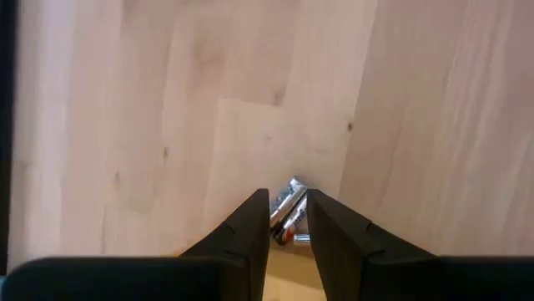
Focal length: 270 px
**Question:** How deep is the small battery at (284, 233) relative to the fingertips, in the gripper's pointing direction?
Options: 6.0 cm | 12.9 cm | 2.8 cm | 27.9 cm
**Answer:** 6.0 cm

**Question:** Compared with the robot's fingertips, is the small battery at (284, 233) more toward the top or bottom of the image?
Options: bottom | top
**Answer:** bottom

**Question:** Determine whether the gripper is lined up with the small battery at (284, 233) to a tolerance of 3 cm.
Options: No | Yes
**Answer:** No

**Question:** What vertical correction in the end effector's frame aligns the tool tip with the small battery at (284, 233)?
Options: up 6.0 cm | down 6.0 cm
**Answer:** down 6.0 cm

